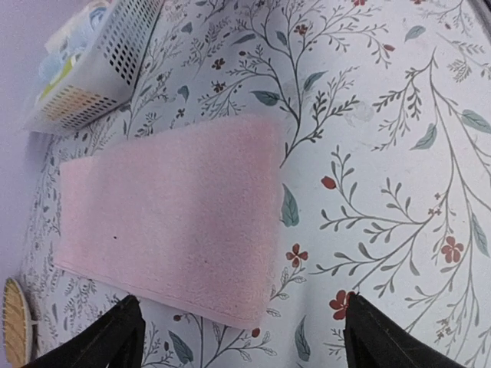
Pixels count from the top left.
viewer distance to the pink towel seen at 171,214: 213 mm
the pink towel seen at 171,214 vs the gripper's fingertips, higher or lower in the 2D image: higher
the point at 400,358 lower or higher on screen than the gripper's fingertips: lower
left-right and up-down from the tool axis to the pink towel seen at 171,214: left by 61 mm, then down by 30 mm
